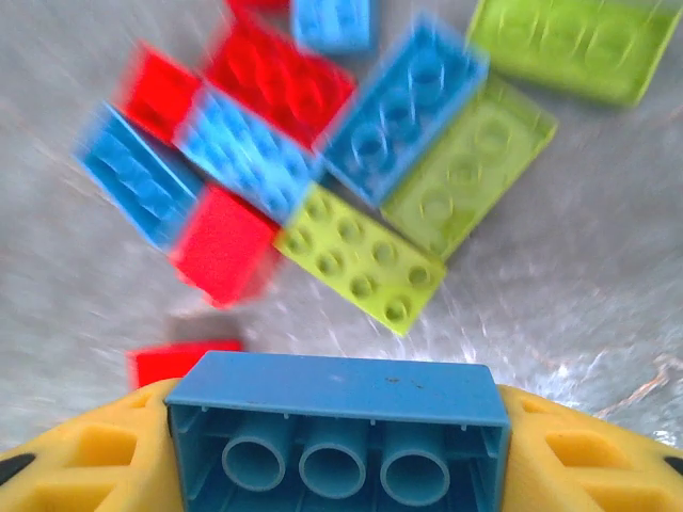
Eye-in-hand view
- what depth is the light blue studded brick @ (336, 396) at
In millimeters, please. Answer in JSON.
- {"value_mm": 71}
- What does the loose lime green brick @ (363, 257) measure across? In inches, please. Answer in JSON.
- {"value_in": 1.2}
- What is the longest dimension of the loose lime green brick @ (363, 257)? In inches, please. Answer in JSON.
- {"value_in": 2.4}
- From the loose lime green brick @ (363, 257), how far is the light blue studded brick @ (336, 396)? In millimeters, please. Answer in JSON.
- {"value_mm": 96}
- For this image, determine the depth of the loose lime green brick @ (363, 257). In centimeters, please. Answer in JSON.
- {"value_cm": 16.4}
